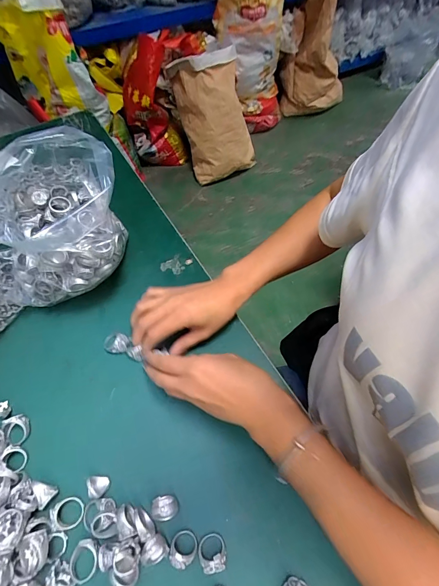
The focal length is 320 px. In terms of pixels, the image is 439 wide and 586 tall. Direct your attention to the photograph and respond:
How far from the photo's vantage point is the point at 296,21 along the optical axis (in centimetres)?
166.0

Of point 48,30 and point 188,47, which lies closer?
point 48,30

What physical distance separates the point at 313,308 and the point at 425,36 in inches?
76.75

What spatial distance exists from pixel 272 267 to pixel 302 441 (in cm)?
20.6

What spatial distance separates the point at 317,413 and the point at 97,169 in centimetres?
37.7

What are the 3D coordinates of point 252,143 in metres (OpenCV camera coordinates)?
(0.181, -0.816, 1.760)

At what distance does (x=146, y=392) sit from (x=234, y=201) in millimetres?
1393

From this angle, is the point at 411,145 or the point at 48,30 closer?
the point at 411,145

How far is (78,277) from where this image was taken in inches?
14.85

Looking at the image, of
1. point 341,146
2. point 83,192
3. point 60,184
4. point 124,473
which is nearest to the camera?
point 124,473

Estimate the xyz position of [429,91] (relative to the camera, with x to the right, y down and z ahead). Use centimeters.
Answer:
(14.3, -13.8, 22.0)

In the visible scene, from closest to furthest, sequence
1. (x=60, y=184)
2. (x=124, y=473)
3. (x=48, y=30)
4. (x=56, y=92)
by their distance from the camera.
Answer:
(x=124, y=473)
(x=60, y=184)
(x=48, y=30)
(x=56, y=92)

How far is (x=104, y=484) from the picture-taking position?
0.32 metres

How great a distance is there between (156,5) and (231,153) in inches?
27.14

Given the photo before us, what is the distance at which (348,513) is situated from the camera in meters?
0.24

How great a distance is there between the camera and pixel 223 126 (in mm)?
1497

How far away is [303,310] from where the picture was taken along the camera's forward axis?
4.067 ft

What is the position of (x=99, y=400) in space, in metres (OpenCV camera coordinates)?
(-0.138, 0.124, 0.371)

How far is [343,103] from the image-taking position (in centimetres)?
211.8

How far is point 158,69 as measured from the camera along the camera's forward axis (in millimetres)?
1476

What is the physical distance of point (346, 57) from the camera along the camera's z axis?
210.8cm

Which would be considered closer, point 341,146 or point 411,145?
point 411,145

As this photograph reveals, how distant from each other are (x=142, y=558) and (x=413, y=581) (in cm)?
20.8
